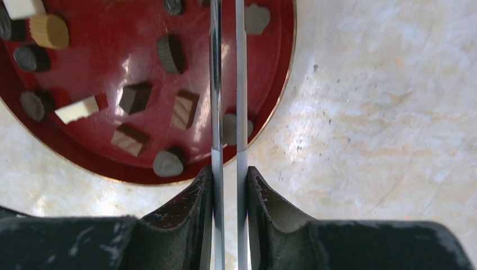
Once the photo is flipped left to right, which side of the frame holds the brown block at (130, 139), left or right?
right
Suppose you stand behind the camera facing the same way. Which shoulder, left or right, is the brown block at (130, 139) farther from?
right
